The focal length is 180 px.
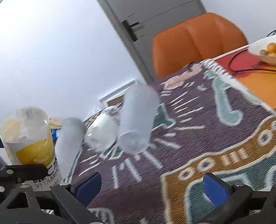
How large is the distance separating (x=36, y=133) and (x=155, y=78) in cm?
172.4

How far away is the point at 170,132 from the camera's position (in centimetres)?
32.9

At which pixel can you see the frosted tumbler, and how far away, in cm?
(138, 120), 33.1 cm

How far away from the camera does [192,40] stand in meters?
0.830

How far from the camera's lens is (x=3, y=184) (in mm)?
123

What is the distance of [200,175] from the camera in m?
0.205

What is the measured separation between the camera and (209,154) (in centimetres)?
22.5

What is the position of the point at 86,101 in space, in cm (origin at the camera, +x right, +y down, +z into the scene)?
(-56.6, -12.4, 196.7)

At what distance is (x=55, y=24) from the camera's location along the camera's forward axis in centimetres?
162.1

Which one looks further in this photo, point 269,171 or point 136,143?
point 136,143

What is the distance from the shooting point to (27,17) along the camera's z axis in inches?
61.42

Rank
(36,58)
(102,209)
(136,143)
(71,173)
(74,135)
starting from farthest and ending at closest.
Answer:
(36,58)
(74,135)
(71,173)
(136,143)
(102,209)

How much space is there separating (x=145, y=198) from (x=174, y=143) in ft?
0.345

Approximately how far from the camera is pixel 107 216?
231 millimetres

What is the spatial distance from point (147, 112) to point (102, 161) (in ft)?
0.466

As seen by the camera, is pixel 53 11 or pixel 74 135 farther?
pixel 53 11

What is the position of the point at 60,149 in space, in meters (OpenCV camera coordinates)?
(-0.193, 0.088, 0.417)

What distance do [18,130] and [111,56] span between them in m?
1.705
